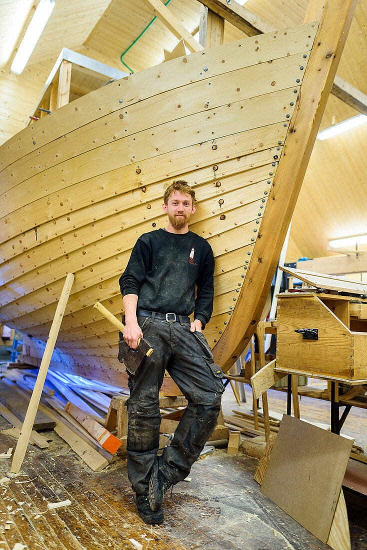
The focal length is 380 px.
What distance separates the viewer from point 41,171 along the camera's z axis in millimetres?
2682

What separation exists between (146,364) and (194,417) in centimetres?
32

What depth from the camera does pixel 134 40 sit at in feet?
18.5

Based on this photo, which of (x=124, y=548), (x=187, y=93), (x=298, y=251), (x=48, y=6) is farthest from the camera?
(x=298, y=251)

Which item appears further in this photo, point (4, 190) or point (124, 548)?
point (4, 190)

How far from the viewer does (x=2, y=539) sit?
1374 mm

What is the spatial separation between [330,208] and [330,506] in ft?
24.9

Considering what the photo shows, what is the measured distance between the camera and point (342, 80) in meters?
4.72

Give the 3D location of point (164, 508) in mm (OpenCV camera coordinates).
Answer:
(-87, 1056, 1727)

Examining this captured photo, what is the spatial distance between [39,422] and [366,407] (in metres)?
2.15

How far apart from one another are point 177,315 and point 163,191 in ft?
2.32

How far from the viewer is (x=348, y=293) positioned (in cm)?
185

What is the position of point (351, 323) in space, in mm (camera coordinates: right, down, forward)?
(1044, 302, 2365)

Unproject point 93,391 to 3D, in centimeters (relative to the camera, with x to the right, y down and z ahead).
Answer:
(-91, 118, 388)

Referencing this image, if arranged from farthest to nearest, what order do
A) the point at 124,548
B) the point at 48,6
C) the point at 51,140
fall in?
the point at 48,6 > the point at 51,140 > the point at 124,548

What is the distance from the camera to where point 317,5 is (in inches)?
74.0

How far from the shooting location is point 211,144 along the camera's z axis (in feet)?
6.56

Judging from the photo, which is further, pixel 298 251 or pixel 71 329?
pixel 298 251

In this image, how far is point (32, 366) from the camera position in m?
4.89

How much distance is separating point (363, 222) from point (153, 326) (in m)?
7.40

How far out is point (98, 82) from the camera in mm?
3572

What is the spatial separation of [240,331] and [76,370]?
218cm
